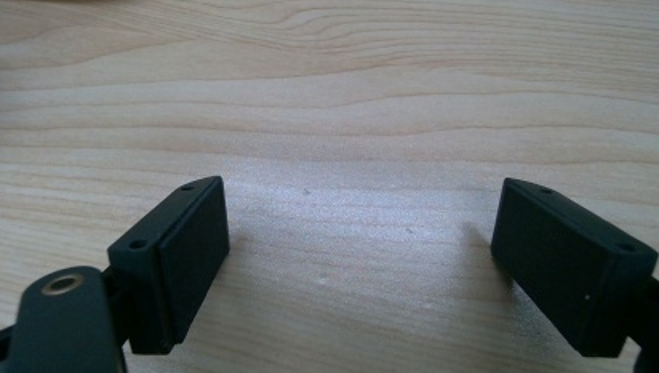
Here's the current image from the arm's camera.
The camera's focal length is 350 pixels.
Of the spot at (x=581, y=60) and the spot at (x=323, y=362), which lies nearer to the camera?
spot at (x=323, y=362)
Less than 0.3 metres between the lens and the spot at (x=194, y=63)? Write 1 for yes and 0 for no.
1
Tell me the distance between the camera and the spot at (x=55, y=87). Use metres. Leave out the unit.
0.130
